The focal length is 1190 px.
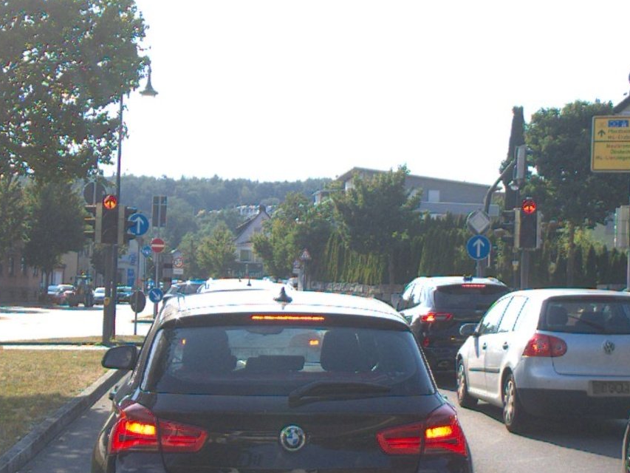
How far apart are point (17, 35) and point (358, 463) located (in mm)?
11160

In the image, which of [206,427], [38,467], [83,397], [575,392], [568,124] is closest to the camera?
[206,427]

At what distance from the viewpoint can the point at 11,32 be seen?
15562 millimetres

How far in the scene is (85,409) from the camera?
1376 centimetres

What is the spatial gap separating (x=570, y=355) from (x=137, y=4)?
8366 mm

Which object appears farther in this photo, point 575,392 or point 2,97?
point 2,97

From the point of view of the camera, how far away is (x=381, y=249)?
6201 cm

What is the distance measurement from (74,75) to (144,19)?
1.32 m

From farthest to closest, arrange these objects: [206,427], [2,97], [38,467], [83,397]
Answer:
[2,97] → [83,397] → [38,467] → [206,427]

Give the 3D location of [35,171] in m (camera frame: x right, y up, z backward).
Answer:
(-4.17, 0.93, -17.64)

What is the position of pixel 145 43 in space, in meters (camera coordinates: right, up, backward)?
(-2.43, 2.64, -17.13)

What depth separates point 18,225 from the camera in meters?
75.8

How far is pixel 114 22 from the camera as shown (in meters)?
16.6

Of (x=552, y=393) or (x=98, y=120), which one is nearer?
(x=552, y=393)

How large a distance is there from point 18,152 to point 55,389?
3.23 m

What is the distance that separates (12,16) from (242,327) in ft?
35.9

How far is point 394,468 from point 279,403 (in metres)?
0.54

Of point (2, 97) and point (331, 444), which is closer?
point (331, 444)

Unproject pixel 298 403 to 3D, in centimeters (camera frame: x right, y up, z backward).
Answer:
(-7, -65, -485)

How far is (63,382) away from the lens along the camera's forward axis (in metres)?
16.2

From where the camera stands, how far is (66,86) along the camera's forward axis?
54.6 feet

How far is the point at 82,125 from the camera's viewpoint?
1604 centimetres

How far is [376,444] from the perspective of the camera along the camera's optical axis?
4.90m
